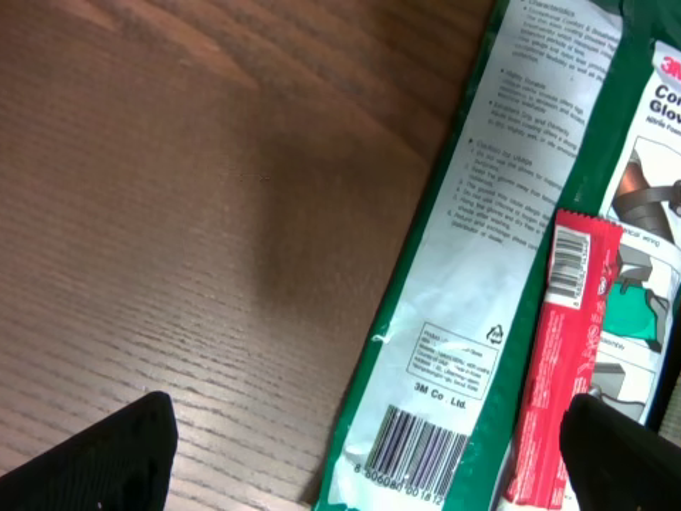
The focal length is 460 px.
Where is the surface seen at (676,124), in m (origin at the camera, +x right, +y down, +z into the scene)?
(0.150, -0.059, 0.197)

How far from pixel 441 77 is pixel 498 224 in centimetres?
7.1

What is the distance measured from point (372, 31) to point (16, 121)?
0.490 feet

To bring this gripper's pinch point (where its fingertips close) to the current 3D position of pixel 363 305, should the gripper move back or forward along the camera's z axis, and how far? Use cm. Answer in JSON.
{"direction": "forward", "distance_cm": 10.5}

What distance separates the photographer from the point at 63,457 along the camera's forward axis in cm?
6.8

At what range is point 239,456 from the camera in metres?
0.20

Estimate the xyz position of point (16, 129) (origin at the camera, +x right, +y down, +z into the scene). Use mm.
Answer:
(-128, -50, 189)

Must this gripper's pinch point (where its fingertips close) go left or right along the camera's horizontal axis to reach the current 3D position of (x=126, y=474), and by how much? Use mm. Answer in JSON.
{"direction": "left", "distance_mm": 41}

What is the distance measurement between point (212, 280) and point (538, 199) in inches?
5.56

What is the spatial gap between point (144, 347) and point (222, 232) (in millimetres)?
57

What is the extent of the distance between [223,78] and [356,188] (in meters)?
0.07

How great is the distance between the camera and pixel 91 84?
19.1 centimetres

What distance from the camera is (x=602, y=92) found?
192mm

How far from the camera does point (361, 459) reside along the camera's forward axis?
0.19 metres

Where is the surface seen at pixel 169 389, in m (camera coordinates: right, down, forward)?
(-0.071, 0.056, 0.194)

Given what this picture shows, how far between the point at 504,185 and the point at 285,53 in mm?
108

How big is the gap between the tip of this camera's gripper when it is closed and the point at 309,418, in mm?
111

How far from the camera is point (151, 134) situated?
193mm

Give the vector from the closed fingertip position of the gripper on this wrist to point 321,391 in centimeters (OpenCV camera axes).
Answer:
(-1.2, 2.5, 10.4)

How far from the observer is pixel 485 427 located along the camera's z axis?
188 millimetres

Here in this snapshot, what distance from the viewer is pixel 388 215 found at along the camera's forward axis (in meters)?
0.20

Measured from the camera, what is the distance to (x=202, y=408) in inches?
7.70
